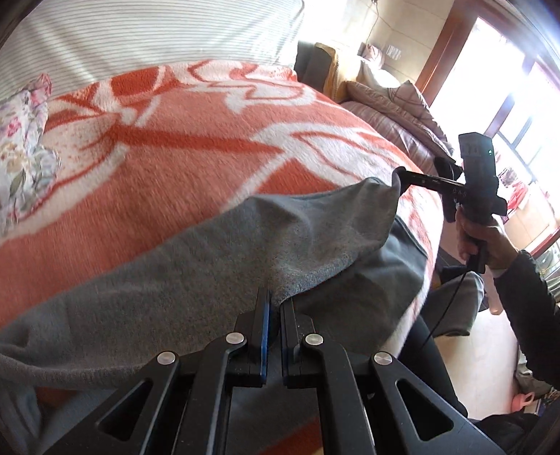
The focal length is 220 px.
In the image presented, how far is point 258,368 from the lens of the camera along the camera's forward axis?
6.3cm

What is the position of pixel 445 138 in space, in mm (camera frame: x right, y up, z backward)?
(947, 518, -931)

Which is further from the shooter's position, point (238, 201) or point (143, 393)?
point (238, 201)

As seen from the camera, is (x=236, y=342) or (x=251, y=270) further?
(x=251, y=270)

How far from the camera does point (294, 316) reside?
0.312ft

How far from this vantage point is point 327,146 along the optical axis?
0.418m

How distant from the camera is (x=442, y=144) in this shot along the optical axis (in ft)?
2.926

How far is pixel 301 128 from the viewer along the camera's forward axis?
42.4 cm

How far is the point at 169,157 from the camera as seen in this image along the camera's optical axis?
29.1 cm

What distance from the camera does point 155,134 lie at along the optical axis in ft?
1.005

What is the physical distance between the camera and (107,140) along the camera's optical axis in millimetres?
274

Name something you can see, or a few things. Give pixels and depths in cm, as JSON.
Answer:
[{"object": "orange-and-white blanket", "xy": [191, 140], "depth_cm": 32.3}]

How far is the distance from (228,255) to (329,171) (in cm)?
25.0

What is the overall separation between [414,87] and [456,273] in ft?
3.161

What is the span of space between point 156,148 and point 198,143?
0.224 feet

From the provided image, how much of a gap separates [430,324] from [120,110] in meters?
0.897

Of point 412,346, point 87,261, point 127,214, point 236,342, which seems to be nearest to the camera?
point 236,342

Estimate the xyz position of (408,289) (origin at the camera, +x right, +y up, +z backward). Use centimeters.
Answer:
(17.1, -8.0, -25.1)
